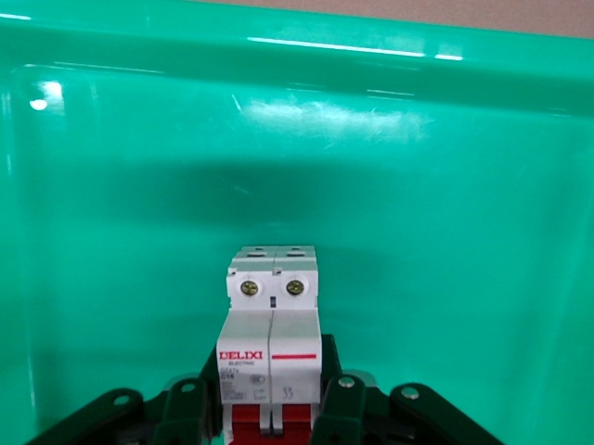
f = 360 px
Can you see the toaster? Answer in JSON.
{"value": false}
distance from camera to the surface at 49,44? In inches, please. Answer in JSON.
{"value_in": 5.8}
Give me the range from the camera to the shiny green tray at 112,185. In inches, please. Answer in JSON.
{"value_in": 6.9}
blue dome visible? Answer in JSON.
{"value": false}
Camera-to-surface at 49,403 range? In inches, please. Answer in JSON.
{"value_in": 8.1}
Please report the distance between the lens and the breaker. In inches, please. Answer in JSON.
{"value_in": 5.0}
